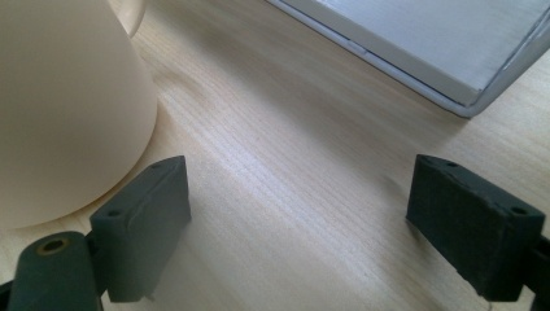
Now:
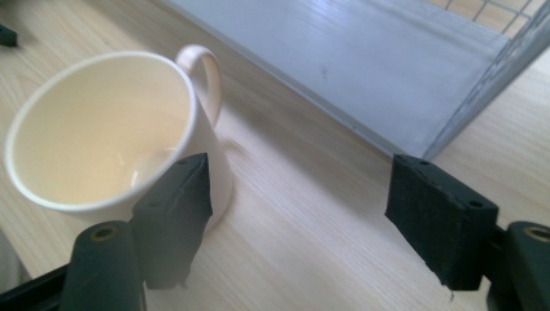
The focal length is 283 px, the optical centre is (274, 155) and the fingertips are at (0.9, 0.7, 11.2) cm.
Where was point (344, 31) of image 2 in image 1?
out of view
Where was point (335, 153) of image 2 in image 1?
[333, 88]
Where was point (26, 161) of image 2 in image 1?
out of view
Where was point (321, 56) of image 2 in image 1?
out of view
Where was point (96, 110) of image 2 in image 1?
out of view
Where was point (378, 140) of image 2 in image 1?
[404, 65]
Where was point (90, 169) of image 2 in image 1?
out of view
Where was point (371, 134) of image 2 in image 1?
[394, 55]
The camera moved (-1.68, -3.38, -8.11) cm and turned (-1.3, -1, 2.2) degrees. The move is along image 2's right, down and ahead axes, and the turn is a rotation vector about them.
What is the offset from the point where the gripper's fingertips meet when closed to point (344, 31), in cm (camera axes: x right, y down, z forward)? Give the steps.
Same point in image 1: out of view, so can't triangulate
Depth ≈ 24.8 cm
Right of the camera = (x - centre x) × depth / focal length = (344 - 274) × 24.8 / 283 = 6.1 cm
Down from the camera = (y - centre y) × depth / focal length = (31 - 155) × 24.8 / 283 = -10.9 cm
Offset = (right, down, depth) - fingertips = (6.1, -10.9, 24.8) - (0.9, 0.7, 11.2) = (5.2, -11.6, 13.6) cm
Between the fingers? no
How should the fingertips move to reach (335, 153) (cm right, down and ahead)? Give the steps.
Same point in image 1: (333, 88)
Lens distortion: small
Without the rotation = (333, 88) rotated by (1.3, 1, -2.2) degrees = (336, 79)
Shift in y = 79 - 153 = -74 px
Pixels from centre = 79 - 155 = -76 px
Depth = (focal length × move down - pixels from centre × move ahead) / shift = (283 × (-3.38) - (-76) × (-8.11)) / (-74) = (-956.54 - 616.36) / (-74) = -1572.9 / (-74) = 21.3 cm
Right of the camera = (x - centre x) × depth / focal length = (335 - 274) × 21.3 / 283 = 4.6 cm
Down from the camera = (y - centre y) × depth / focal length = (153 - 155) × 21.3 / 283 = -0.2 cm
Offset = (right, down, depth) - fingertips = (4.6, -0.2, 21.3) - (0.9, 0.7, 11.2) = (3.7, -0.9, 10.1) cm
Between the fingers? no
